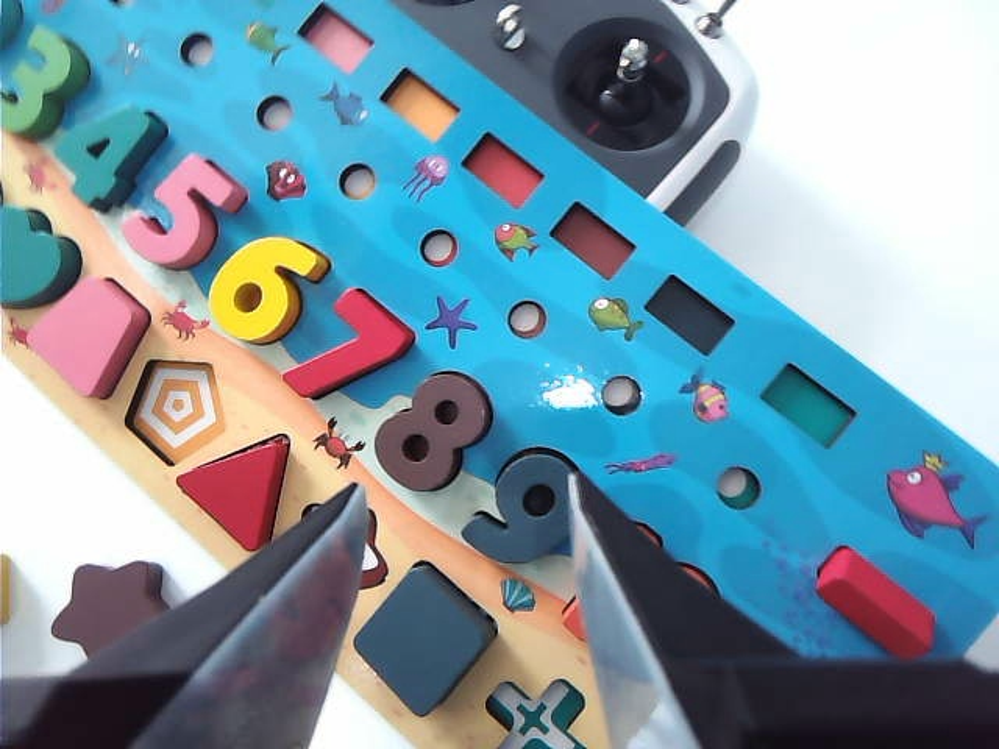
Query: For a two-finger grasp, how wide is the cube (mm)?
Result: 33
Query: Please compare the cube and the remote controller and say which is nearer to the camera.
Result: cube
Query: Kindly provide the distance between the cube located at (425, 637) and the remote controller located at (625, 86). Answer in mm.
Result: 200
